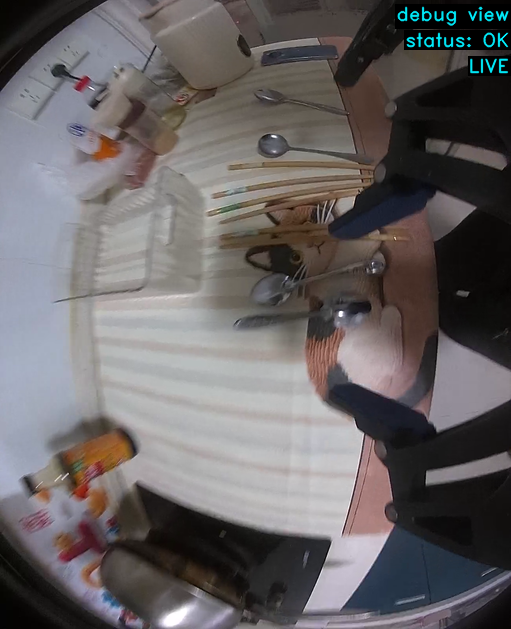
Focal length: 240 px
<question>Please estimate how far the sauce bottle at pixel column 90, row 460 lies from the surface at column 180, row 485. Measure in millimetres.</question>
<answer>164</answer>
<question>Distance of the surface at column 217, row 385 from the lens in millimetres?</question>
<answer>308</answer>
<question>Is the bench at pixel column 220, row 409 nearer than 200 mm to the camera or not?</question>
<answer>No.</answer>
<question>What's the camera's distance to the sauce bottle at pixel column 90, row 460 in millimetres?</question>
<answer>251</answer>
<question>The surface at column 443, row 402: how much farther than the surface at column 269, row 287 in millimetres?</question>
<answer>565</answer>
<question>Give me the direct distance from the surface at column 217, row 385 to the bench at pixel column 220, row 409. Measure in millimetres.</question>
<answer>33</answer>
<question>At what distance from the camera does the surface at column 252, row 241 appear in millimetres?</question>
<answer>298</answer>
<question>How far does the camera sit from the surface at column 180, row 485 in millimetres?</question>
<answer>329</answer>
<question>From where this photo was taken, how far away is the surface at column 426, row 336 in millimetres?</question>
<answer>236</answer>
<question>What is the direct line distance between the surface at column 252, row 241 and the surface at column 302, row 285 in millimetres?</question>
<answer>86</answer>
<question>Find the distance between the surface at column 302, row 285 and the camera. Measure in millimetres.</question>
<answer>279</answer>
